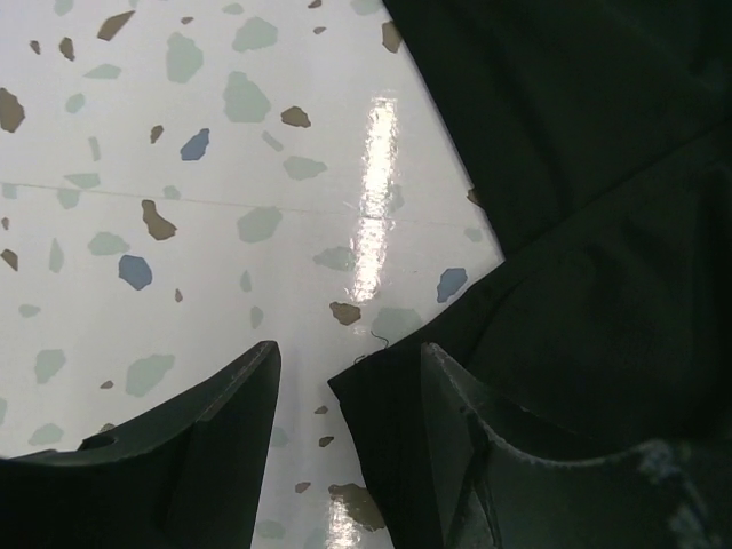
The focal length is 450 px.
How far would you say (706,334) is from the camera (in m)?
0.16

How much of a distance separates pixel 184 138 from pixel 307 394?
11.5cm

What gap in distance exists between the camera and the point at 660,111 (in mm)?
166

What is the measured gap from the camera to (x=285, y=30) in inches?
7.27

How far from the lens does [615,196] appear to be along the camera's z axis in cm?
16.6

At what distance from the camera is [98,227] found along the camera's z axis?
181 millimetres

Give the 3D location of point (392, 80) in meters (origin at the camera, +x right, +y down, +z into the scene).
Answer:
(0.008, -0.081, 0.182)

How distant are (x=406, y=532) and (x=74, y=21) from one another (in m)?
0.25

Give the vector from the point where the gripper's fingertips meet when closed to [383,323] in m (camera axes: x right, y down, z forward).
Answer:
(0.012, -0.007, 0.026)

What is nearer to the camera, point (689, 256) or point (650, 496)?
point (650, 496)

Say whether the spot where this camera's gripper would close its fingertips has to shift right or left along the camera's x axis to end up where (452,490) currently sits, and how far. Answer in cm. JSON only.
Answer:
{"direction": "right", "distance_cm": 2.5}

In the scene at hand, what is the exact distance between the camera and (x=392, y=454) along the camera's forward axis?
16.6 centimetres

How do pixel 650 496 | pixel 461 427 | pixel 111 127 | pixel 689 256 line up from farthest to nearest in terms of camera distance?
1. pixel 111 127
2. pixel 689 256
3. pixel 461 427
4. pixel 650 496

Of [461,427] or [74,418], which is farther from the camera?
[74,418]

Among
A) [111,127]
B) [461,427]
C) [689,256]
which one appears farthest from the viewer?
[111,127]

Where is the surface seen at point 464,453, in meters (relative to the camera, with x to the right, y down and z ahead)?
(0.017, 0.033, 0.083)

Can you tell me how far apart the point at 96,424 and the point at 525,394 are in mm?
167

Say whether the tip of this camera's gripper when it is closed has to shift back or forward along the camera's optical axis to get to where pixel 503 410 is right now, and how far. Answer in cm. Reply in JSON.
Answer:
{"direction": "back", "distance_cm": 5.9}

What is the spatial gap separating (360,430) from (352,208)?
0.09 metres

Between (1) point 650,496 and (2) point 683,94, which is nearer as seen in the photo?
(1) point 650,496

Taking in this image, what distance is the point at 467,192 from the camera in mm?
177

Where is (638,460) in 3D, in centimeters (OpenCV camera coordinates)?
(2.2, 1.5, 3.6)

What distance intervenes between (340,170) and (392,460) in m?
0.11

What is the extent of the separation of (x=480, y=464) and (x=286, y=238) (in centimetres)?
12.7

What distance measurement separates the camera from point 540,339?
165 millimetres

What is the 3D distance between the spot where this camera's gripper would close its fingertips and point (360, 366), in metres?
0.02

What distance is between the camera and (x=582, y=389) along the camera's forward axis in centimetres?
16.3
